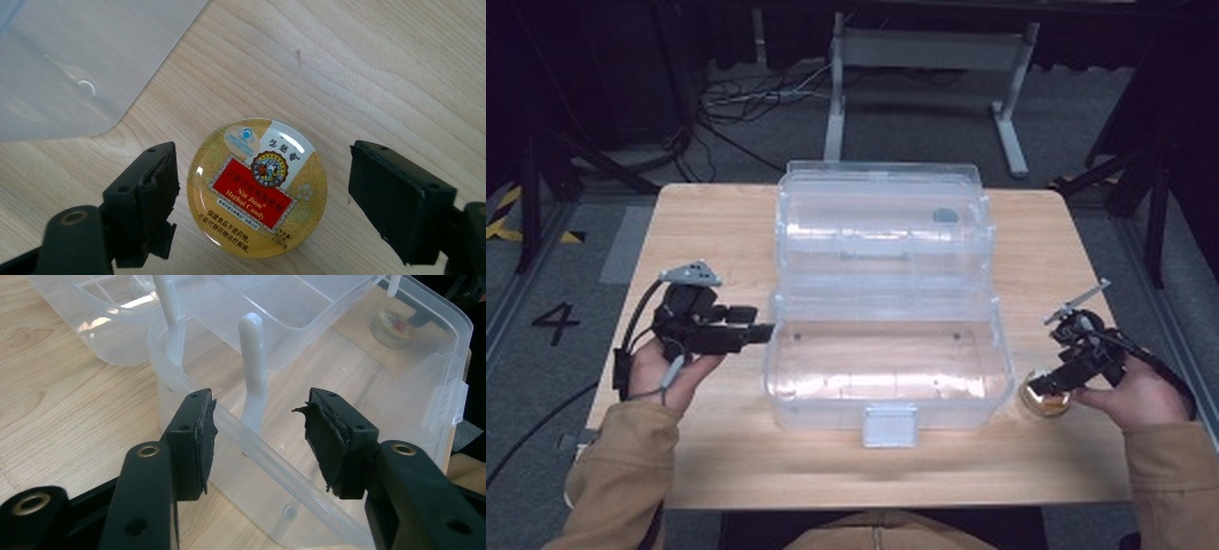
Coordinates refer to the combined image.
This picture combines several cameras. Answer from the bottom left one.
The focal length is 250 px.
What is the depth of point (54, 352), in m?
0.237
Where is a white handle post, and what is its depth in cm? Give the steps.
Position in the image: (252, 361)
Edge pixels: (244, 373), (268, 373)
Size in the image = 268 - 244 = 24 px
Real size ≈ 1.1 cm
Depth = focal length × real size / size in the image = 250 × 1.1 / 24 = 11.5 cm
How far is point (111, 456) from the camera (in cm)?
20.3
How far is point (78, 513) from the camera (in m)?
0.064
